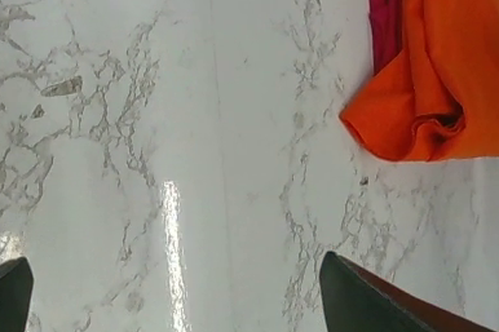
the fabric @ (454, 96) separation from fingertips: 14.4 in
